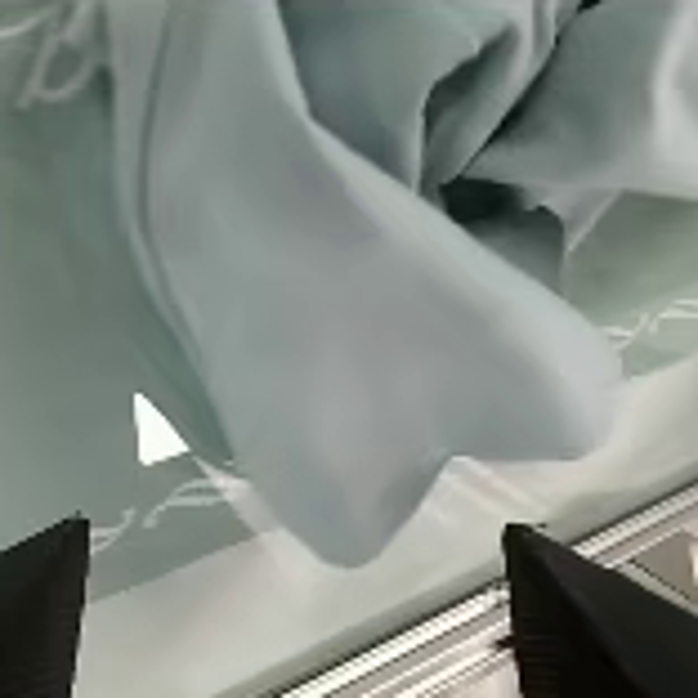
(1) What's the distance between the surface at x=78, y=328 and the surface at x=60, y=217? Measure in cm.
Solution: 2.5
(2) depth from camera for the surface at x=78, y=328
Measure in cm.
Solution: 22.8
(3) How far off is the surface at x=324, y=454 from whoever took this picture? Measure in cm.
Solution: 28.3
(4) the camera and the surface at x=46, y=199 more than 13 centimeters apart?
Solution: Yes
(5) In this image, is the surface at x=387, y=69 over 11 centimeters away from the camera?
Solution: Yes
(6) Taking depth into account, what's the distance between the surface at x=494, y=158 and the surface at x=324, y=454? Measure in cm.
Solution: 8.8
(7) How far away does the surface at x=60, y=217 sit from the point where this was shot? Measure in cm.
Solution: 21.8
